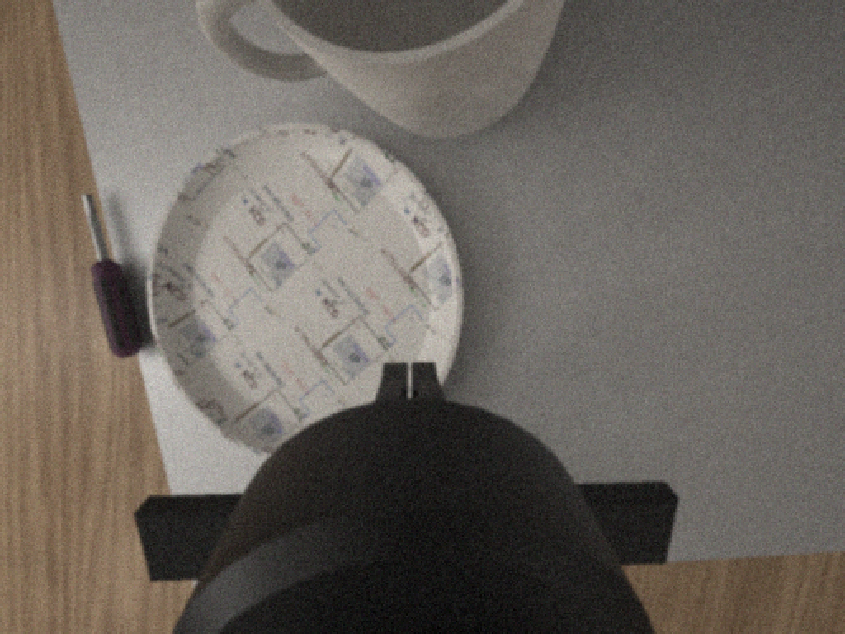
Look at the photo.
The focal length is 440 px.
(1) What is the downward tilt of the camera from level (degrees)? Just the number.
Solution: 77
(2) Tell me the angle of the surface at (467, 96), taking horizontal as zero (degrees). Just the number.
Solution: 86
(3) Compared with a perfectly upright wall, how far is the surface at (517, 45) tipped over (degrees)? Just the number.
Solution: 3
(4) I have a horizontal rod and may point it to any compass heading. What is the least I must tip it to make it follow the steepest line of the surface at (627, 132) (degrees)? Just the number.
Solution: 0
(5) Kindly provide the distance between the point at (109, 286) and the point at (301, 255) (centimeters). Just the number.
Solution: 10.2
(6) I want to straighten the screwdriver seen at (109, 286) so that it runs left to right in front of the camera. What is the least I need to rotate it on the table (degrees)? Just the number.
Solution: 77
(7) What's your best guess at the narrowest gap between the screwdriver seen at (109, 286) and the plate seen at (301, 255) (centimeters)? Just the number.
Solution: 2.0
